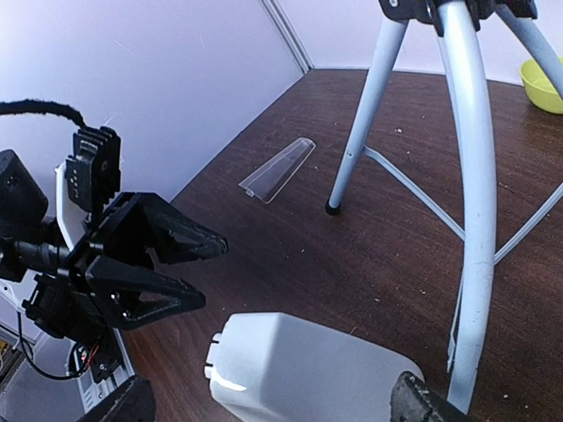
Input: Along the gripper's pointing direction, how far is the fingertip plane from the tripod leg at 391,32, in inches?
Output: 3.8
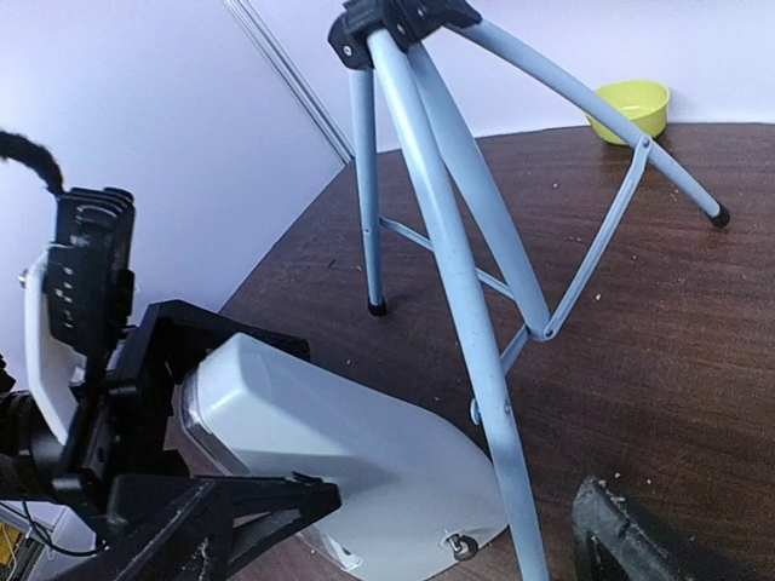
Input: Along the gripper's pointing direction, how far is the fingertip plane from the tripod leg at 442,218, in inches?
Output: 3.1
